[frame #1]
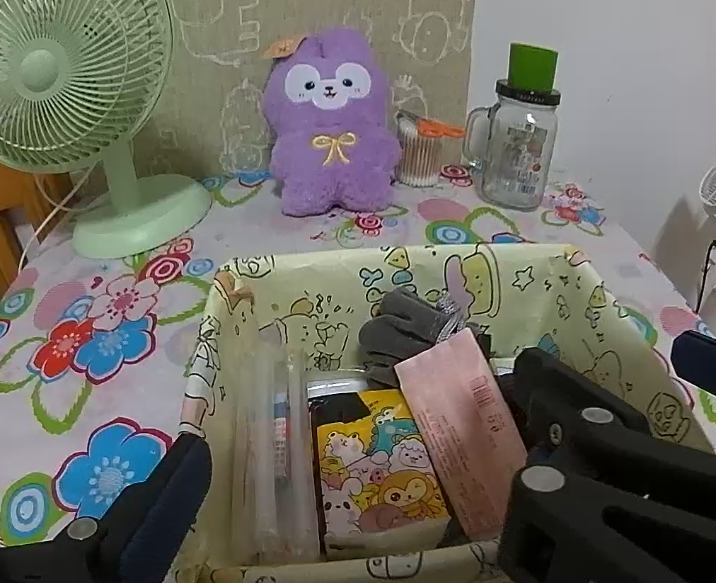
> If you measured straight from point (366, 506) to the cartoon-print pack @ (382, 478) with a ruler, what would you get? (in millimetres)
~14 mm
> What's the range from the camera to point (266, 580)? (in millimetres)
~94 mm
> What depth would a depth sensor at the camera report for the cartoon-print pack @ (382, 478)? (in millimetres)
~163 mm
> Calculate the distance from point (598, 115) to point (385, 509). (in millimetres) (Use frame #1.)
~633 mm
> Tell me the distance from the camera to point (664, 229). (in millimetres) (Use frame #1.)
~683 mm
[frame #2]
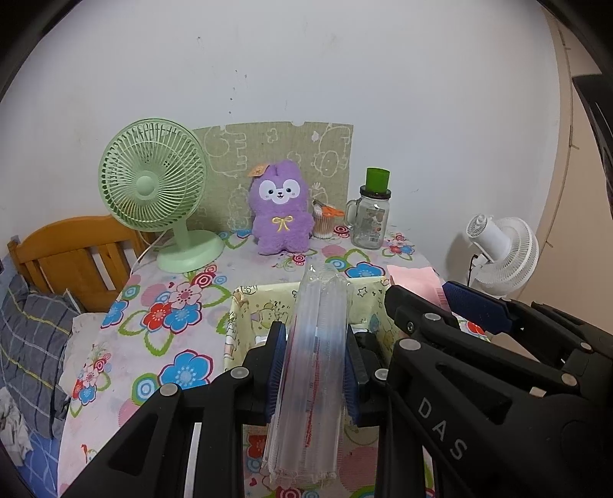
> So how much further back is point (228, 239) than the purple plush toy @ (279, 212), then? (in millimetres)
~88 mm
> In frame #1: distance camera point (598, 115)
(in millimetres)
~546 mm
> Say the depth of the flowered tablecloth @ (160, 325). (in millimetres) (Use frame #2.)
~336 mm
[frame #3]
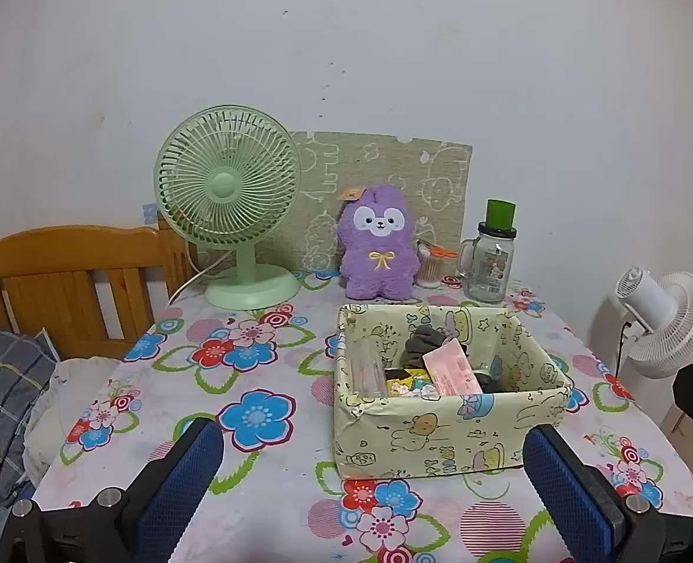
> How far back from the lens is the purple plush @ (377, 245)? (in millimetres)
~618 mm
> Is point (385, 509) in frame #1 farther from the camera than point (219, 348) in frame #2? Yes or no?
no
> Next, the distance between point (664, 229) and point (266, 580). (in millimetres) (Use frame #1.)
~874 mm
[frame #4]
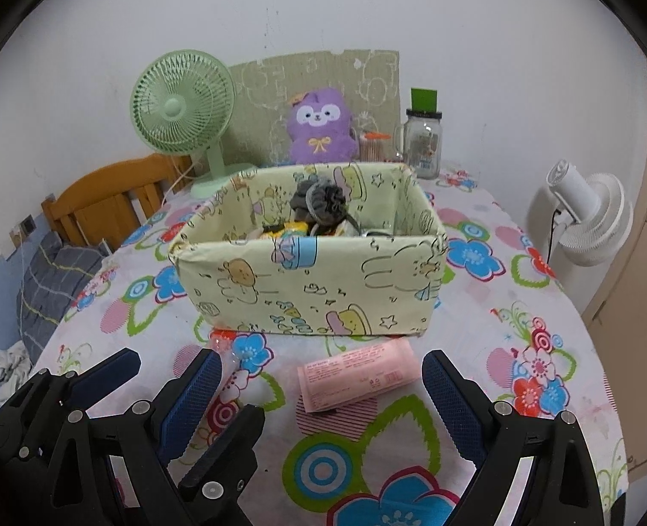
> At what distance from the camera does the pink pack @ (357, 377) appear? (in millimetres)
~173 mm
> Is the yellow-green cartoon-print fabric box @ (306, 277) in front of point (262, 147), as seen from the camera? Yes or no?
yes
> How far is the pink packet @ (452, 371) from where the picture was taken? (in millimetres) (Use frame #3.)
~323 mm
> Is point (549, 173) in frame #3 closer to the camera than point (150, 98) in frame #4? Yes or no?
no
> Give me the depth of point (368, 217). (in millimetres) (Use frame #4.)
~298 mm
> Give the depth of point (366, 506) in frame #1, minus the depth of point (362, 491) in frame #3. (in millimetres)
-116 mm
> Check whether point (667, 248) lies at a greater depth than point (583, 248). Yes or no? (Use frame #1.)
yes
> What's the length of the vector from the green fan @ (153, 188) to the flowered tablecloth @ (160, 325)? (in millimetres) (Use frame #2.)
~230 mm
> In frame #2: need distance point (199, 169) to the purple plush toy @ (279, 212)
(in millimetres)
~197 mm
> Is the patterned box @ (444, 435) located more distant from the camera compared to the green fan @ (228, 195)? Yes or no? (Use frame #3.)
no
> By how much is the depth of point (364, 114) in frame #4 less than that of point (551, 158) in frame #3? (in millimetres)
125 mm
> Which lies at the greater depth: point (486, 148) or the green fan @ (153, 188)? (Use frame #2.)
point (486, 148)
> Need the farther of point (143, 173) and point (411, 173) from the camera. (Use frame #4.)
point (143, 173)
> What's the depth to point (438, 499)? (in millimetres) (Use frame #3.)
~258 mm
